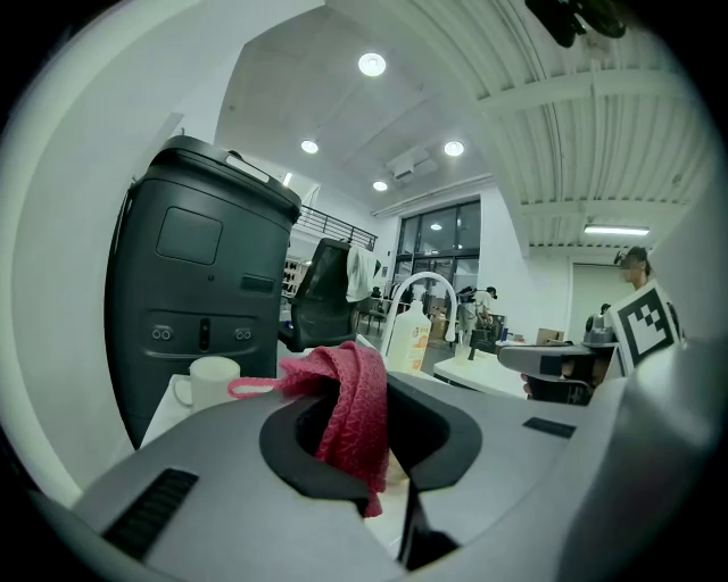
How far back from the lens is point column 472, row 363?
82.7 centimetres, roughly.
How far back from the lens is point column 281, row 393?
7.2 centimetres, roughly.
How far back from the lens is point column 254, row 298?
49.2 centimetres, roughly.
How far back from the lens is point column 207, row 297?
36.8 centimetres, roughly.
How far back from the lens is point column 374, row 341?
301.4 centimetres, roughly.
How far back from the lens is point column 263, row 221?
48.2 centimetres, roughly.
